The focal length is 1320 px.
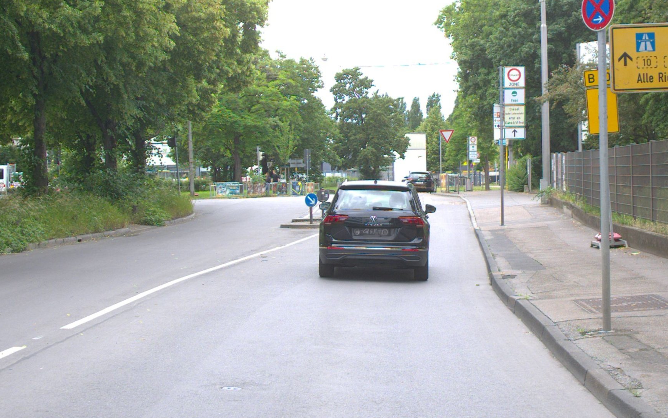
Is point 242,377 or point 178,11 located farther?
point 178,11

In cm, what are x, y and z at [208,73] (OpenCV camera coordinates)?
(-485, -520, 5108)

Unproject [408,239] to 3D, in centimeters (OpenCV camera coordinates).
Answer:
(116, 47, 2056)

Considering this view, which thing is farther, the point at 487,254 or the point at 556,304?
the point at 487,254

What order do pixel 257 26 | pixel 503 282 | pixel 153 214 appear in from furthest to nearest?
pixel 257 26 → pixel 153 214 → pixel 503 282

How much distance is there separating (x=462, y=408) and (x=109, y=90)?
35.9 metres

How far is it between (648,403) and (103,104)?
37479 millimetres

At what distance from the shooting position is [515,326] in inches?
590

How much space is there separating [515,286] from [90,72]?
20932 mm

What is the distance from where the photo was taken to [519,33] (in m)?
63.3

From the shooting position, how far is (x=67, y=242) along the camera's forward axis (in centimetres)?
3142

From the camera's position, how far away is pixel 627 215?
2972 centimetres

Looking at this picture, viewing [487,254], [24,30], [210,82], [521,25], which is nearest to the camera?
[487,254]

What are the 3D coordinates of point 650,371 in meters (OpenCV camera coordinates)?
(2.44, 1.24, 10.19)

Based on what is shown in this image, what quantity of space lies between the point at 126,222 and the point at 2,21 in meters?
6.53

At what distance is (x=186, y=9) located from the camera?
3896cm

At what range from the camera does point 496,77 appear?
74810mm

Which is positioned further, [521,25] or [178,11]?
[521,25]

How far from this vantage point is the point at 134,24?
34502 mm

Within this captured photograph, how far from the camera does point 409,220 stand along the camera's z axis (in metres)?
20.6

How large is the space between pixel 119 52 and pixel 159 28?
6.92 m

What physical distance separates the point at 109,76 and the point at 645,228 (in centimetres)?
1768

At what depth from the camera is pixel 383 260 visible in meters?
20.5
